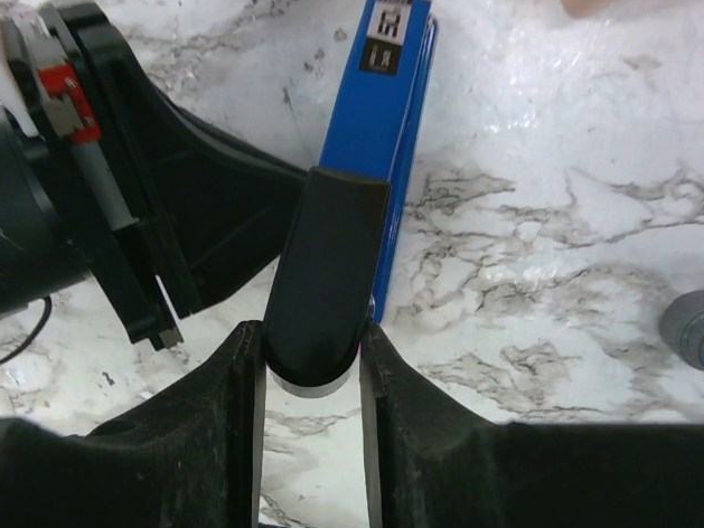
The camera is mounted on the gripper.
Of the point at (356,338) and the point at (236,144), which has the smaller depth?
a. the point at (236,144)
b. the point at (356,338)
b
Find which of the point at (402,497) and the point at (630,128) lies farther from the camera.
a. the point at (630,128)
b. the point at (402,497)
a
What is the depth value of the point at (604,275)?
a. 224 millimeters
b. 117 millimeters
a
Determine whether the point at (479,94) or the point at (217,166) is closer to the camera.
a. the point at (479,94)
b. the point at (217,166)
b
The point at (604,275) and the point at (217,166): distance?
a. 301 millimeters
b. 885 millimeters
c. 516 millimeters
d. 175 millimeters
d
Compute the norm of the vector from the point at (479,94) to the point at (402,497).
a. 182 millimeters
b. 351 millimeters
a
